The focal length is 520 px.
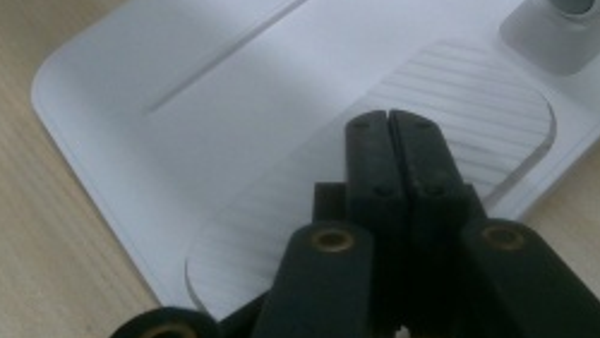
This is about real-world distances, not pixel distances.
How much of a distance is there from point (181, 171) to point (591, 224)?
102 mm

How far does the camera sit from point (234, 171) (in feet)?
0.425

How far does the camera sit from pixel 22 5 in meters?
0.181

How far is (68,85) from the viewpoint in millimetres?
151

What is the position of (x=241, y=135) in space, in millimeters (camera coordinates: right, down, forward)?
(-14, -9, 132)

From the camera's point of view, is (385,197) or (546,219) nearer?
(385,197)

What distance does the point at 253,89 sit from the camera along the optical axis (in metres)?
0.137

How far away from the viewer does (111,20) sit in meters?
0.156

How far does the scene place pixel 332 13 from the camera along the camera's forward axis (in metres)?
0.142

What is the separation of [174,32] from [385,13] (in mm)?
60

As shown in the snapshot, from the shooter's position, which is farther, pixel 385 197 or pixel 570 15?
pixel 570 15

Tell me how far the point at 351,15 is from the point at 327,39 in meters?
0.010

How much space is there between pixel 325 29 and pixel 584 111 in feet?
0.228

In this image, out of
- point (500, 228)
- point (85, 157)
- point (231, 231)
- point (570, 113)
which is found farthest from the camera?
point (85, 157)

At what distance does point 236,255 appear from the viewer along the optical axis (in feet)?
0.318

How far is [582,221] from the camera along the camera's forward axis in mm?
125

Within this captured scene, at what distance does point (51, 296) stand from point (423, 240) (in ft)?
0.342

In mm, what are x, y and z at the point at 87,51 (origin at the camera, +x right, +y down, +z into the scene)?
(-61, -34, 153)

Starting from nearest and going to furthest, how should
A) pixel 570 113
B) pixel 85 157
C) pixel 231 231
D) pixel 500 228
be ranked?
pixel 500 228
pixel 231 231
pixel 570 113
pixel 85 157

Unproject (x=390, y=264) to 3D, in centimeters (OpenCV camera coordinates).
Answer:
(1.4, 1.4, 8.0)

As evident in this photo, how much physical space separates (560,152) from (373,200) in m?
0.065

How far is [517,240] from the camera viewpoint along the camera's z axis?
7.0 centimetres
